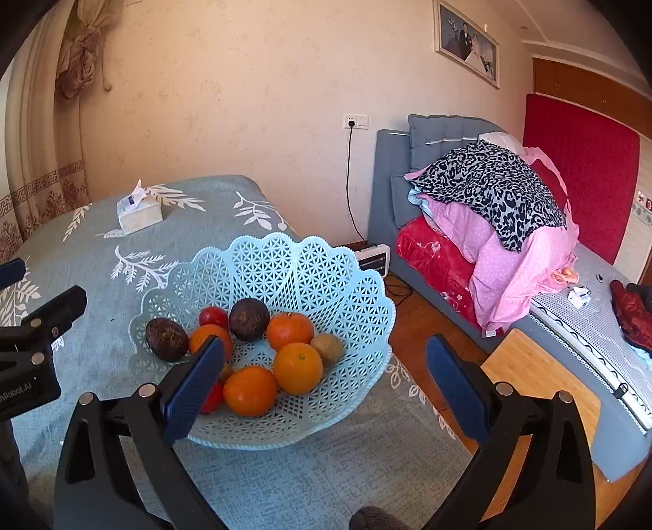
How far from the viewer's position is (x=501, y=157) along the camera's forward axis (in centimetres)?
106.9

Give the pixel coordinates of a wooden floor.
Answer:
(422, 334)

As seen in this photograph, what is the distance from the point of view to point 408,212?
4.669ft

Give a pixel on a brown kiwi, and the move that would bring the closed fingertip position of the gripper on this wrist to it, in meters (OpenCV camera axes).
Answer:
[328,347], offset (0.003, 0.024, 0.055)

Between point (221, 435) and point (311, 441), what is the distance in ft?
0.193

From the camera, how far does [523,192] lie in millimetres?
826

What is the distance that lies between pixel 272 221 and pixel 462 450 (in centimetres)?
41.1

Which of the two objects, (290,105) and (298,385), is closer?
(298,385)

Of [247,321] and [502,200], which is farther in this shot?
[502,200]

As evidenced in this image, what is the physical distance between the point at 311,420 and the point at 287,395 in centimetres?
4.5

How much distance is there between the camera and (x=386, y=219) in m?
1.559

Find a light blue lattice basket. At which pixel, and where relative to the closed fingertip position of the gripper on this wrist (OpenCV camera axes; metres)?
[310,269], offset (-0.014, -0.034, 0.132)

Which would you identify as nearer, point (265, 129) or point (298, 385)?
point (298, 385)

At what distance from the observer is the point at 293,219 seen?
149.3 cm

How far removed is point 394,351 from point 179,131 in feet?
4.901

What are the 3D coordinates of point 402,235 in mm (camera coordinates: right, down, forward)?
(468, -189, 1423)

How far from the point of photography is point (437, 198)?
4.012ft

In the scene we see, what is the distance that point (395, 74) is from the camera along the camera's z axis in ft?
4.064

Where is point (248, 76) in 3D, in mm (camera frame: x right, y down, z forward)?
(-373, -959, 951)

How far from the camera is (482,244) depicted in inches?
37.90
